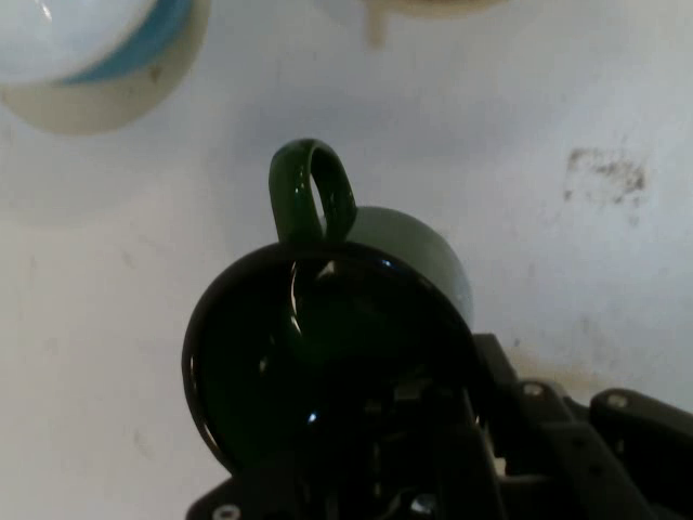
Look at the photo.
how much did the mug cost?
Can't tell the mug's price from a photo.
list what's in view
A dark green mug, black gripper parts, part of a white and blue round dish, and a scuffed white surface.
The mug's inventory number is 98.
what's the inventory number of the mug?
The mug's inventory number is 98.
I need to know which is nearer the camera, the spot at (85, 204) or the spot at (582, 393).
the spot at (582, 393)
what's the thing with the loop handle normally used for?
Drinking hot drinks
